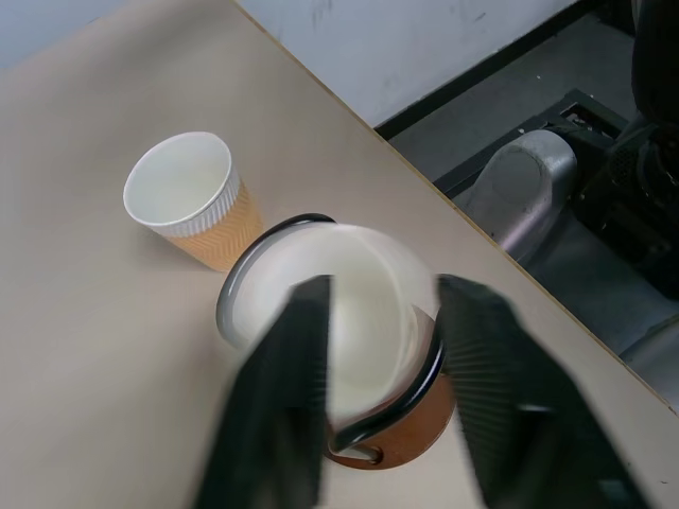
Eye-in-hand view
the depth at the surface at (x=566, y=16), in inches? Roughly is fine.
48 in
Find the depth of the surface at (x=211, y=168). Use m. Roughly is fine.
0.28 m
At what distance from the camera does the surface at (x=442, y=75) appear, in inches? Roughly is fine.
45 in
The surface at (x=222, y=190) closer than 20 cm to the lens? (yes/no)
No
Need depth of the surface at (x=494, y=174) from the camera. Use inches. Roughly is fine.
17 in
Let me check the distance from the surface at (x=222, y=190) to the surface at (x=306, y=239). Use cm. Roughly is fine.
10 cm
